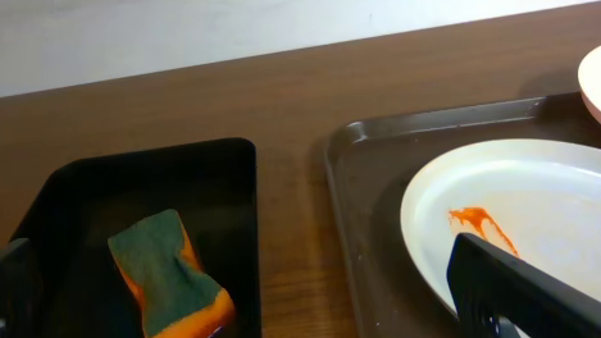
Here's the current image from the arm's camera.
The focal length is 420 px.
1. Is the smeared plate at pixel (567, 193)'s pixel x-coordinate less than half the image width?
no
2. Suppose the smeared plate at pixel (567, 193) gets flicked horizontally so it leaves the picture as soon as possible. Does it go left or right?
right
